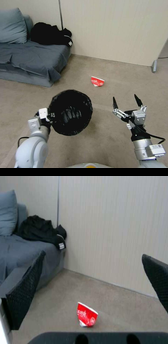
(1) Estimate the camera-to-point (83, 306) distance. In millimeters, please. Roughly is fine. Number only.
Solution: 764
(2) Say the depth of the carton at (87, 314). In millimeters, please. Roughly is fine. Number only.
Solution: 736
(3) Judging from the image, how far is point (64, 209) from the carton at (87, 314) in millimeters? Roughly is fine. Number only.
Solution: 923
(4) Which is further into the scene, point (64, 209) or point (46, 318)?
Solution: point (64, 209)
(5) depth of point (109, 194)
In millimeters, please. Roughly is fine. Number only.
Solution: 1104
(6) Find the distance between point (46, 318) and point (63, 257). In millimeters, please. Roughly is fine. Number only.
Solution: 697
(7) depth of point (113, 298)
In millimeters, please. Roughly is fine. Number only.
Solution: 1016
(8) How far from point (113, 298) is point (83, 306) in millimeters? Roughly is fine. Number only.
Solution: 363
